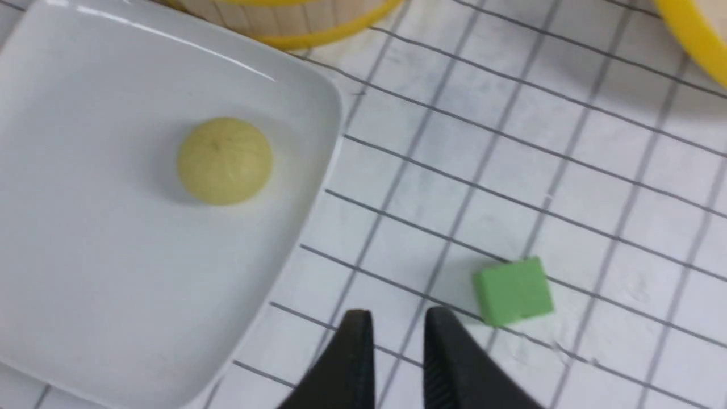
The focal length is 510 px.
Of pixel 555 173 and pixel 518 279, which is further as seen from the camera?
pixel 555 173

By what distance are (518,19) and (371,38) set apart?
4.10 inches

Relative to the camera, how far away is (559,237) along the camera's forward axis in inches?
13.01

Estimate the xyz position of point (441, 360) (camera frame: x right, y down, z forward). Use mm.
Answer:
(12, 26, 90)

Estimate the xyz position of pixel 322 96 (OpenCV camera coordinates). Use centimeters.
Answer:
(-3.4, -7.6, 33.4)

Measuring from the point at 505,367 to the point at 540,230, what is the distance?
0.293 feet

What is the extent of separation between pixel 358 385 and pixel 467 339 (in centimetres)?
2.5

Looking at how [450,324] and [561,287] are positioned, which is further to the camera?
[561,287]

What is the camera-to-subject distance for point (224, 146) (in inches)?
11.89

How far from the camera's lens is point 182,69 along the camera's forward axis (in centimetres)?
35.0

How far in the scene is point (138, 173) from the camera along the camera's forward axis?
33.8cm

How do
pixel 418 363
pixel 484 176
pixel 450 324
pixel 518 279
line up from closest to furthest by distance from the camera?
pixel 450 324 < pixel 518 279 < pixel 418 363 < pixel 484 176

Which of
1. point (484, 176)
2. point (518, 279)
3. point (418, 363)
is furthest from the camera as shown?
point (484, 176)

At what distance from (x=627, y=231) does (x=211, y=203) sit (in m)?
0.26

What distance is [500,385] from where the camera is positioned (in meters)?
0.08

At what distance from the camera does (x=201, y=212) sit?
33.1 centimetres

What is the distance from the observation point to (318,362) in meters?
0.09

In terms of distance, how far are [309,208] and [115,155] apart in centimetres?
13.7

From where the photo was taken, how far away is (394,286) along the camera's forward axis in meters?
0.33

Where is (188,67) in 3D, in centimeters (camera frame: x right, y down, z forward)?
(-12.6, -9.9, 35.1)

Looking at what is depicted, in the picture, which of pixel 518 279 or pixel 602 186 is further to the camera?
pixel 602 186

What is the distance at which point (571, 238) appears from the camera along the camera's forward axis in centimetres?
33.0

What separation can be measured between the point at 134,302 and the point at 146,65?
15.9cm
